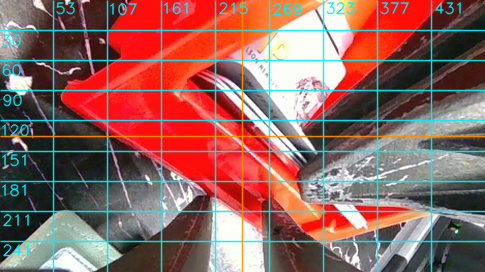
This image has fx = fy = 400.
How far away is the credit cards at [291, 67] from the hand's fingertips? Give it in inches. 2.4 inches.
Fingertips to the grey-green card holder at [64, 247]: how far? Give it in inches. 2.3 inches.
